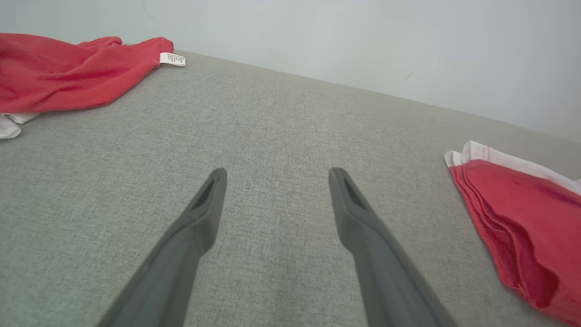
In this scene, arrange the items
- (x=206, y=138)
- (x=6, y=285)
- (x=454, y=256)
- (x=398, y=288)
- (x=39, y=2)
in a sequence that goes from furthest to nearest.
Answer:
(x=39, y=2) > (x=206, y=138) > (x=454, y=256) > (x=6, y=285) > (x=398, y=288)

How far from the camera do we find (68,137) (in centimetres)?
20.1

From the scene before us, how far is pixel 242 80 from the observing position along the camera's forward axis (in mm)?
344

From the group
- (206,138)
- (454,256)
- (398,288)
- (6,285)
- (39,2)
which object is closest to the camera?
(398,288)

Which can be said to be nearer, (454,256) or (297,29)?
(454,256)

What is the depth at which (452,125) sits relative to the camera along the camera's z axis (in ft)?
1.186

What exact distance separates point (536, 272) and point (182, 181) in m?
0.262

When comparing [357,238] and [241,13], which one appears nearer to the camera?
[357,238]

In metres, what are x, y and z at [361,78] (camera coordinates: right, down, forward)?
(0.162, -0.194, 0.588)

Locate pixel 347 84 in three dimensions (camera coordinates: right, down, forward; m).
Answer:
(0.131, -0.184, 0.596)

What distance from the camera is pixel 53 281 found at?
0.126 meters

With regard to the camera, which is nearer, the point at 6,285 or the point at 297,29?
the point at 6,285

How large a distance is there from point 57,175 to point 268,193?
0.522ft

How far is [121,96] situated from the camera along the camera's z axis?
0.259 metres

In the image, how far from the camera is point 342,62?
0.568 metres

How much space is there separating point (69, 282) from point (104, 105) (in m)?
0.181

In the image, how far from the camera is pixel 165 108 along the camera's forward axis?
0.254 meters

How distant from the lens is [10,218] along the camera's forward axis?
0.144 metres

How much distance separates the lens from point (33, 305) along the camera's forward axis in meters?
0.116

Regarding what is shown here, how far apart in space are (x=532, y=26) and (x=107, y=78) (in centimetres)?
74.7

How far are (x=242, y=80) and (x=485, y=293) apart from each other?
0.329m

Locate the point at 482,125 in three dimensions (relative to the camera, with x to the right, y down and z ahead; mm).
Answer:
(289, -57, 390)

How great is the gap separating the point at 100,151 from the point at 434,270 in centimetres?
27.0
